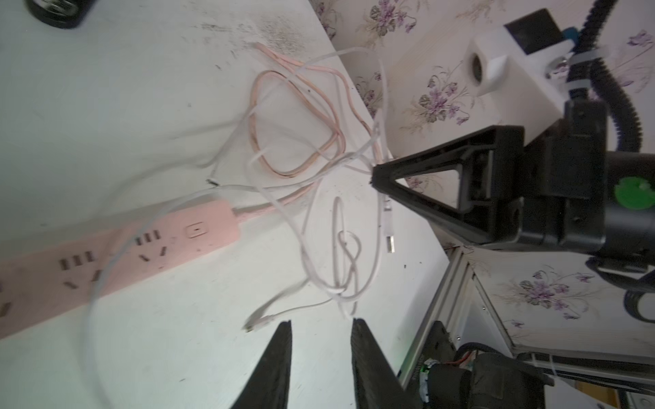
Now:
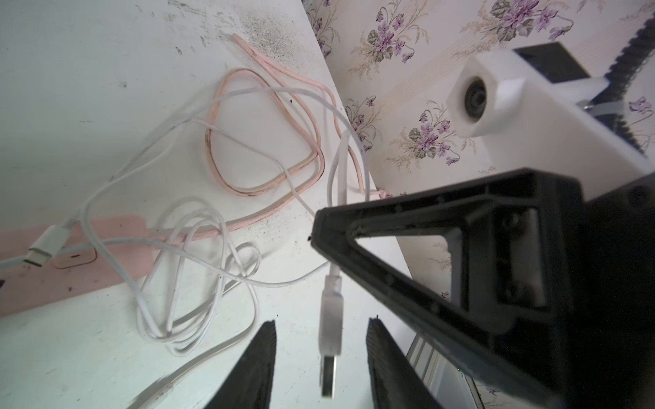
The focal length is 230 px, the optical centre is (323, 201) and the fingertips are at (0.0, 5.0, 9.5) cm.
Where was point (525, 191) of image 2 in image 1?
[490, 139]
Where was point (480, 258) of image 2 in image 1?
[466, 180]
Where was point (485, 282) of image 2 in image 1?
[465, 191]
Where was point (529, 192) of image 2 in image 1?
[492, 140]
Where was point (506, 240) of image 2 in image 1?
[480, 168]
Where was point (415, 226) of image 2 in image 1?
[431, 167]
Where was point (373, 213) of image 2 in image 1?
[404, 164]
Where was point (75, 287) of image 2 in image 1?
[201, 249]
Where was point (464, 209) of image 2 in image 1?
[458, 153]
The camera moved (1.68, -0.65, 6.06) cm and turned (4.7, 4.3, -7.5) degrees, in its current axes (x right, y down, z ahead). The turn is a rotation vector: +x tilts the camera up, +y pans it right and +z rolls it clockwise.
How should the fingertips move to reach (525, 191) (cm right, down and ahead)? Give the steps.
Match in image 1: (490, 139)
Lens distortion: small
Without the rotation = (490, 139) rotated by (-4.7, -4.3, 7.5) degrees = (468, 181)
Parallax in x = 468 - 525 = -57 px
Pixels from centre = 468 - 323 = 145 px
Depth = (focal length * move right - pixels from centre * move ahead) / parallax = (230 * 1.68 - 145 * 6.06) / (-57) = (386.4 - 878.7) / (-57) = -492.3 / (-57) = 8.6 cm
Right of the camera = (x - centre x) * depth / focal length = (525 - 323) * 8.6 / 230 = 7.6 cm
Down from the camera = (y - centre y) * depth / focal length = (191 - 201) * 8.6 / 230 = -0.4 cm
Offset = (right, down, depth) - fingertips = (7.6, -0.4, 8.6) - (0.0, 5.0, 9.5) = (7.6, -5.4, -0.9) cm
Between the fingers? no
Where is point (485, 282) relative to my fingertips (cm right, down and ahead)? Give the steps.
Match in image 1: (465, 191)
Lens distortion: small, but non-square pixels can throw off triangulation
Estimated depth ≈ 7.8 cm
Right of the camera ≈ 5.5 cm
Down from the camera ≈ 2.6 cm
Offset = (right, down, depth) - fingertips = (5.5, 2.6, 7.8) - (0.0, 5.0, 9.5) = (5.5, -2.4, -1.7) cm
Between the fingers? no
